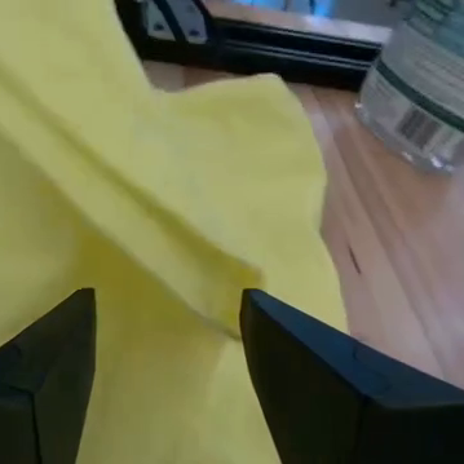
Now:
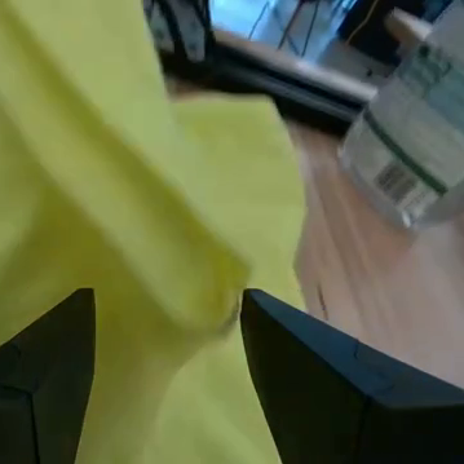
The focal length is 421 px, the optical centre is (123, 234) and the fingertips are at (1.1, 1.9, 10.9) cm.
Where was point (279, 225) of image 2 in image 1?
[301, 199]
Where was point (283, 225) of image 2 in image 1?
[304, 198]
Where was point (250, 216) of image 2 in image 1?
[270, 191]
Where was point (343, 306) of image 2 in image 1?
[377, 263]
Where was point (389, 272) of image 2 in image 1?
[423, 220]
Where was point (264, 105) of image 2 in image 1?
[270, 80]
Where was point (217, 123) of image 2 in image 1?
[227, 106]
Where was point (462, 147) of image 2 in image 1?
out of view
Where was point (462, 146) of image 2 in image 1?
out of view
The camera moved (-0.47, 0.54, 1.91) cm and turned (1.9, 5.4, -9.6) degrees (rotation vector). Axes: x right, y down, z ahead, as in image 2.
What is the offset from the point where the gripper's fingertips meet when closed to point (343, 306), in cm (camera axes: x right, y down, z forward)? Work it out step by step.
Match in image 1: (377, 263)
Lens distortion: small
Corrected for the turn = (377, 263) rotated by (-1.9, -5.4, 9.6) degrees = (318, 312)
Parallax in x = 318 - 343 = -25 px
Pixels from centre = 318 - 123 = 195 px
Depth = (focal length * move right - pixels from centre * move ahead) / parallax = (421 * (-0.47) - 195 * 1.91) / (-25) = (-197.87 - 372.45) / (-25) = -570.32 / (-25) = 22.8 cm
Right of the camera = (x - centre x) * depth / focal length = (343 - 123) * 22.8 / 421 = 11.9 cm
Down from the camera = (y - centre y) * depth / focal length = (306 - 234) * 22.8 / 421 = 3.9 cm
Offset = (right, down, depth) - fingertips = (11.9, 3.9, 22.8) - (1.1, 1.9, 10.9) = (10.8, 2.0, 11.9) cm
Between the fingers? no
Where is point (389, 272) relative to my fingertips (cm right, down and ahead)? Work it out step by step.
Match in image 1: (423, 220)
Lens distortion: small
Corrected for the turn = (423, 220) rotated by (-1.9, -5.4, 9.6) degrees = (364, 278)
Parallax in x = 364 - 389 = -25 px
Pixels from centre = 364 - 123 = 241 px
Depth = (focal length * move right - pixels from centre * move ahead) / parallax = (421 * (-0.47) - 241 * 1.91) / (-25) = (-197.87 - 460.31) / (-25) = -658.18 / (-25) = 26.3 cm
Right of the camera: about 16.8 cm
Down from the camera: about 2.4 cm
Offset = (right, down, depth) - fingertips = (16.8, 2.4, 26.3) - (1.1, 1.9, 10.9) = (15.7, 0.5, 15.4) cm
Between the fingers? no
